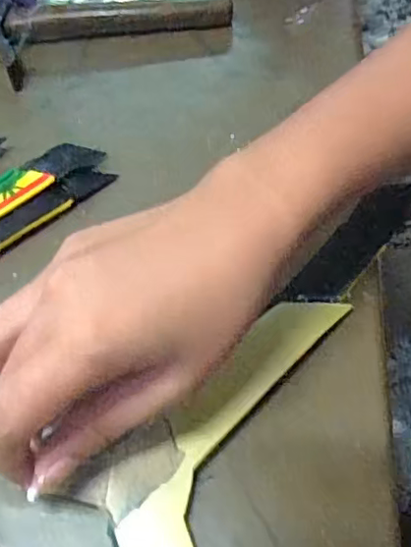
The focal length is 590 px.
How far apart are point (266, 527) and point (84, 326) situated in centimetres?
10.9

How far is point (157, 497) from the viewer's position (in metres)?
0.24

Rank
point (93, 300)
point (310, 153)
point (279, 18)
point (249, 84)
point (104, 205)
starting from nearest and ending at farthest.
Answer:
1. point (93, 300)
2. point (310, 153)
3. point (104, 205)
4. point (249, 84)
5. point (279, 18)

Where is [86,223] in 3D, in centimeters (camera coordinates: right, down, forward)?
(-6.7, -2.9, 33.5)

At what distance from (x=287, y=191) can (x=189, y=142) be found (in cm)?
16.1

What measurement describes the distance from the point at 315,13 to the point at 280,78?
3.52 inches

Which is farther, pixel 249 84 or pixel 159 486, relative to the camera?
pixel 249 84

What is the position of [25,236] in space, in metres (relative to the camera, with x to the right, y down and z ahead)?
(-0.098, -0.021, 0.323)

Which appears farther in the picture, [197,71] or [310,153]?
[197,71]

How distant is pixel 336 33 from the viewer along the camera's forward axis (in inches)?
17.14

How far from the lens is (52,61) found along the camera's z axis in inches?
17.27

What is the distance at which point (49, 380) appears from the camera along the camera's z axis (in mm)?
193

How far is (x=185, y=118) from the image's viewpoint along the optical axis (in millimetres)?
382

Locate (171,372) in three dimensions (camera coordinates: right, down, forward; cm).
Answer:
(-1.2, 3.4, 21.2)

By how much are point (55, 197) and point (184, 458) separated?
0.553 feet

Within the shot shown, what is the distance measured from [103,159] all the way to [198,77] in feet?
0.33

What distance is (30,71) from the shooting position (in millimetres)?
429

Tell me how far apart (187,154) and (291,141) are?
0.14 meters

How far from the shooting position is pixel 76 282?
20.2cm

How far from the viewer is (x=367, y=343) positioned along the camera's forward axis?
0.922 feet

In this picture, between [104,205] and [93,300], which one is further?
[104,205]

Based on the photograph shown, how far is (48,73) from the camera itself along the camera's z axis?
431 millimetres

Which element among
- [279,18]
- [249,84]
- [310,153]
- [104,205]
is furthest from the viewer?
[279,18]
